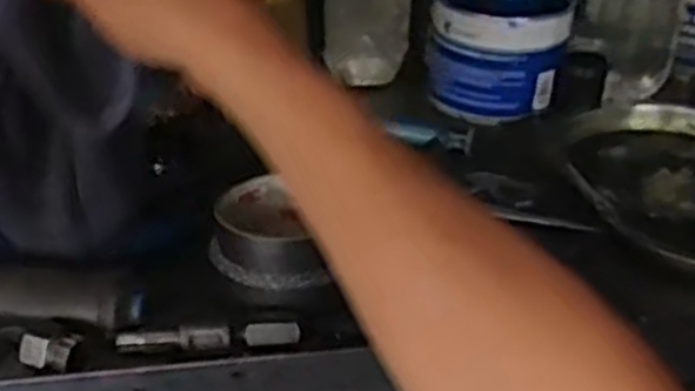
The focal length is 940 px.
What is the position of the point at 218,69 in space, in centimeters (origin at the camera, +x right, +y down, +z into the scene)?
(-5.6, -5.5, 40.6)

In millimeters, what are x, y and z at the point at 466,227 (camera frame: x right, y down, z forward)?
(46, 13, 379)

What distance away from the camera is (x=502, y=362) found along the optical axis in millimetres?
365

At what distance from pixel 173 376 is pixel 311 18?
39.3cm

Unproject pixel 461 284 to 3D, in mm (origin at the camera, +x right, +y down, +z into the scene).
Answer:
(43, 35, 372)

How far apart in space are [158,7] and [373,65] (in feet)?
1.310

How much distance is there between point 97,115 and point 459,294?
8.10 inches

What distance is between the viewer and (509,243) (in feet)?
1.236

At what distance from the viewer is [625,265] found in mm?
568

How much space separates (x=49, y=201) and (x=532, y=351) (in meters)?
0.287

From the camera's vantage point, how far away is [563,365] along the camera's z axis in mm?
354

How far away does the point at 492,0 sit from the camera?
77.5 cm

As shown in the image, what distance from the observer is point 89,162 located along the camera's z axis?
513 mm

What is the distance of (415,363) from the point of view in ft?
1.265

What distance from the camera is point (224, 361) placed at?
1.524ft

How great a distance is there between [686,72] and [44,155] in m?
0.559

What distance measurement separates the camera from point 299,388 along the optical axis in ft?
1.589
